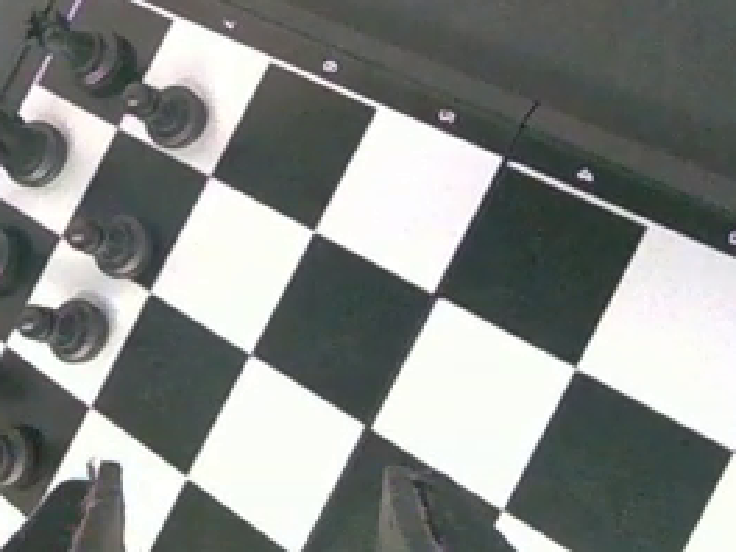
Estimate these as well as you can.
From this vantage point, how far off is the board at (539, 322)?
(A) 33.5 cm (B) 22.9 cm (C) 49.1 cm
B

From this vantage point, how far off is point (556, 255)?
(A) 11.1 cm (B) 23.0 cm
B

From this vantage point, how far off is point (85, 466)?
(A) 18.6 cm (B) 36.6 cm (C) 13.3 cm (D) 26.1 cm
D

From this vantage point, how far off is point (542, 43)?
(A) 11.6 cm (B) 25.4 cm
B

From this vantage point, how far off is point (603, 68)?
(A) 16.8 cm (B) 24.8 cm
B

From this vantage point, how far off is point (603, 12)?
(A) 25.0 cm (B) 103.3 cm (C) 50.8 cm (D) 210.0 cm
A

